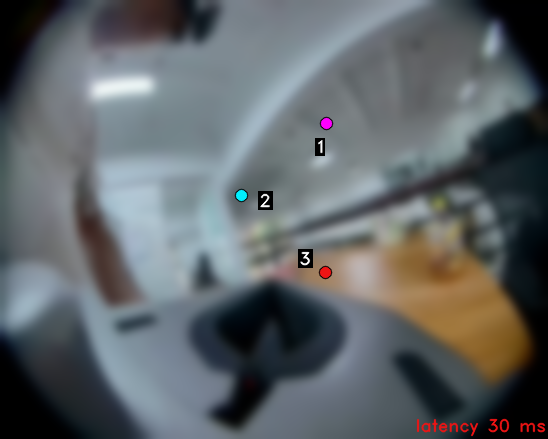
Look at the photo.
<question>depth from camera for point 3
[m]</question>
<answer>The z-distance from the camera to point 3 is 0.57m.</answer>
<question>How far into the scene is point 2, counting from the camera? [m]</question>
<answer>The estimated depth of point 2 from the camera is 5.37m.</answer>
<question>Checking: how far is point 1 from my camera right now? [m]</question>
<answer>The distance between the lens and point 1 is 3.28m.</answer>
